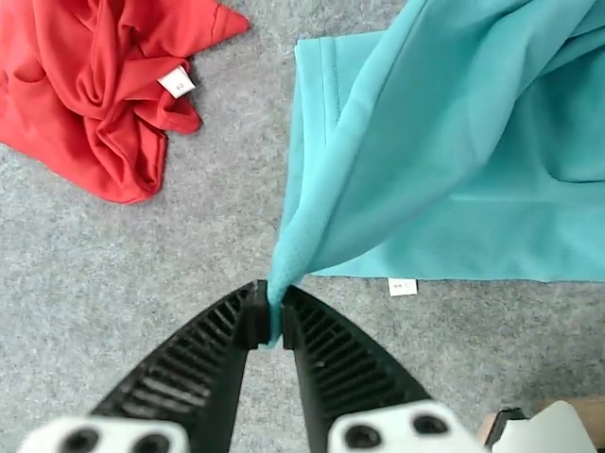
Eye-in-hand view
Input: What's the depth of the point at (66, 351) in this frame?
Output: 12.8 inches
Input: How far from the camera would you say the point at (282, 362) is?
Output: 10.2 inches
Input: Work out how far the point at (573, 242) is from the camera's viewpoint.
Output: 7.7 inches
